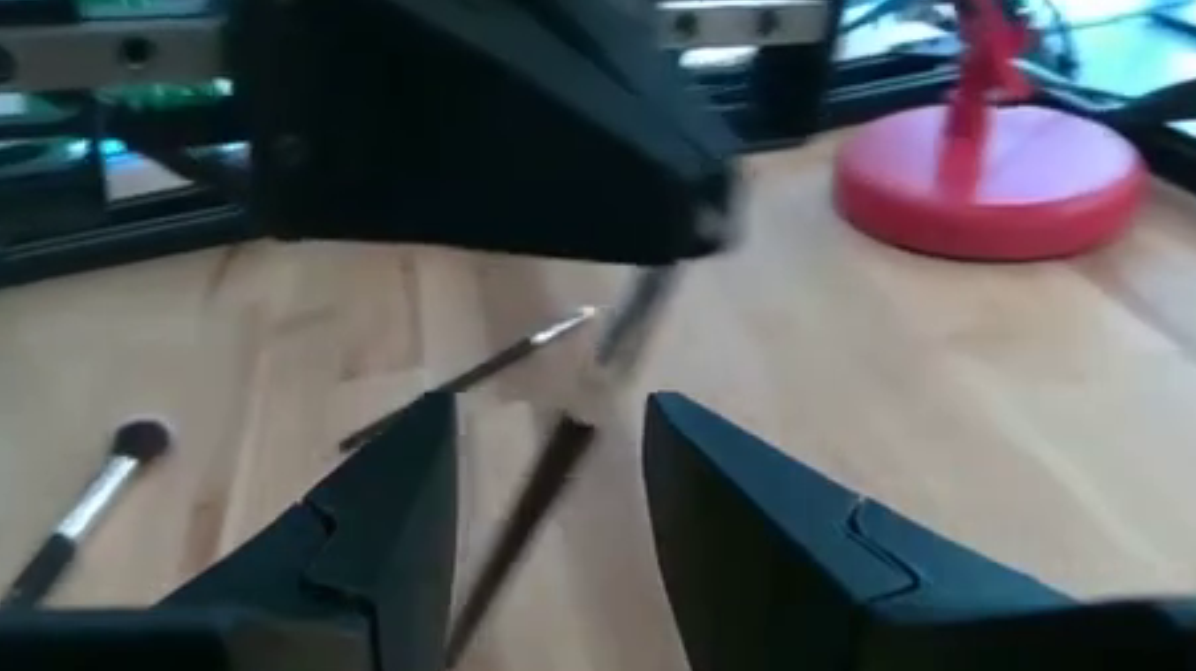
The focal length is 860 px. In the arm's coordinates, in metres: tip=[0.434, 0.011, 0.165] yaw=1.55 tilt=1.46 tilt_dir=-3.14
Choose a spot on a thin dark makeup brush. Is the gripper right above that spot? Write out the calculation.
Thin dark makeup brush: at (494, 364)
Where the gripper would land: below the image
Gap right in the image ≈ -0.035 m
Gap up in the image ≈ 0.261 m
Image right, in the arm's axes = (cos(yaw), sin(yaw)) = (cos(1.55), sin(1.55)) = (0.021, 1.000)
Image up, in the arm's axes = (-sin(yaw), cos(yaw)) = (-1.000, 0.021)
Move = gap right × image right + gap up × image up = -0.035 × (0.021, 1.000) + 0.261 × (-1.000, 0.021) = (-0.262, -0.030) m
Goal = tip + move = (0.434, 0.011) + (-0.262, -0.030) = (0.172, -0.019) m
Length of the move = √((-0.262)² + (-0.030)²) = 0.264 m
Lined up (within 0.02 m)? 0.264 ≥ 0.02, so no
